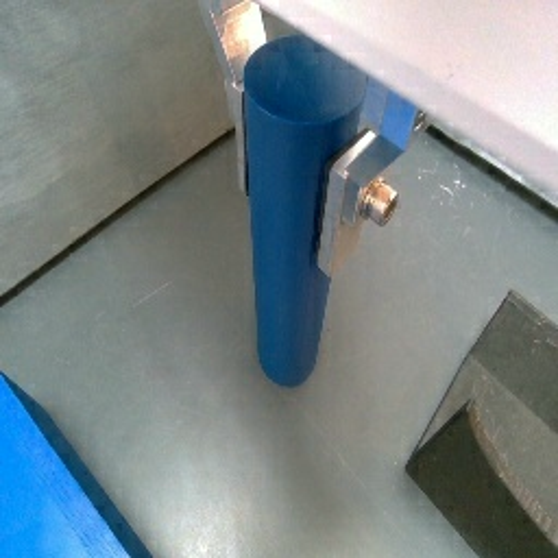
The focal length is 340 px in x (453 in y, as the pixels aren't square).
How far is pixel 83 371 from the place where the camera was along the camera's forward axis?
22.3 cm

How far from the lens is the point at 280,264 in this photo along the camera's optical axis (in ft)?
0.52

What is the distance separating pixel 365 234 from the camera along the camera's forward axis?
11.03 inches

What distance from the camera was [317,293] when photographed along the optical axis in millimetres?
178

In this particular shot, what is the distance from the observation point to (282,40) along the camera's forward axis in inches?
5.39

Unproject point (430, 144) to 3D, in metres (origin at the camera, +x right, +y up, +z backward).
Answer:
(0.156, 0.101, -0.334)

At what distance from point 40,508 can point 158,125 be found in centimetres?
22.7

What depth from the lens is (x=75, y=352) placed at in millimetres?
229

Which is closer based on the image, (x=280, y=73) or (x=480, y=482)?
(x=280, y=73)

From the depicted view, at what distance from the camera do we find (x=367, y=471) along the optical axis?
199mm

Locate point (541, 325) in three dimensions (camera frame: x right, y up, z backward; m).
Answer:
(0.163, -0.020, -0.204)

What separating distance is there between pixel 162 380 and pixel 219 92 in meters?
0.20

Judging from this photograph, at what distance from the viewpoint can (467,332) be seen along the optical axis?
24.1cm

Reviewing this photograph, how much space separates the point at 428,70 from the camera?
6.5cm

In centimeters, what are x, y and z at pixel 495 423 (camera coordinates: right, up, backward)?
(13.6, -6.5, -20.6)

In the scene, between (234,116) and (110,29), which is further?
(110,29)

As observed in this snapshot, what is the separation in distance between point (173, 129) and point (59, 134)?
87mm

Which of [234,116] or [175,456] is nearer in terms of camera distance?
[234,116]

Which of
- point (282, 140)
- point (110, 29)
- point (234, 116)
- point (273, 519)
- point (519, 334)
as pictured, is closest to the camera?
point (282, 140)

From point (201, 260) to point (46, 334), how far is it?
113 mm

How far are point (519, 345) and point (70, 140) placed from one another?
0.33 metres

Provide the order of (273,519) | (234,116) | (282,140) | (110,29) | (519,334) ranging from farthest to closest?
(110,29), (519,334), (273,519), (234,116), (282,140)

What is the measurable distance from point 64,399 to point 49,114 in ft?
0.51
